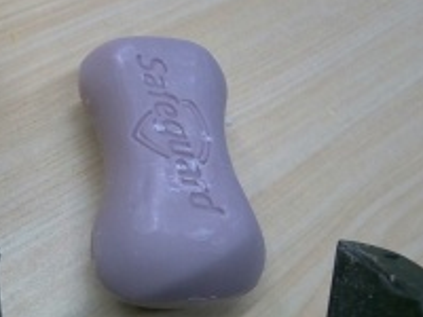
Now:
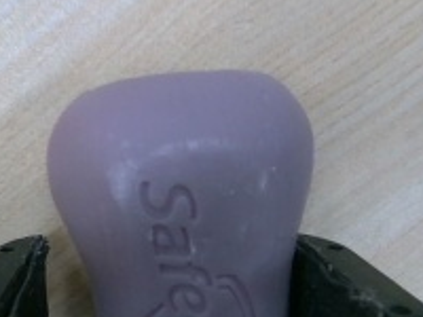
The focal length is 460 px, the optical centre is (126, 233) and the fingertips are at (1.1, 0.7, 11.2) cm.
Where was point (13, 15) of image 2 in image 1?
[57, 41]
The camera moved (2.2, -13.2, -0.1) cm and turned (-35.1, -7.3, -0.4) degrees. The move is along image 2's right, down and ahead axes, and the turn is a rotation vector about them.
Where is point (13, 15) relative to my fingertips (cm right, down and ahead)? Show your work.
In image 1: (57, 41)
Lens distortion: small
Corrected for the turn = (57, 41) rotated by (35.1, 7.3, 0.4) degrees = (94, -487)
Parallax in y = -487 − 15 = -502 px
Pixels from centre = -487 − 233 = -720 px
Depth = (focal length × move down − pixels from centre × move ahead) ÷ parallax = (460 × (-13.2) − (-720) × (-0.1)) ÷ (-502) = (-6072 − 72) ÷ (-502) = -6144 ÷ (-502) = 12.2 cm
Right of the camera = (x − centre x) × depth ÷ focal length = (13 − 126) × 12.2 ÷ 460 = -3.0 cm
Down from the camera = (y − centre y) × depth ÷ focal length = (15 − 233) × 12.2 ÷ 460 = -5.8 cm
Offset = (right, down, depth) − fingertips = (-3.0, -5.8, 12.2) − (1.1, 0.7, 11.2) = (-4.1, -6.5, 1.0) cm
Between the fingers? no
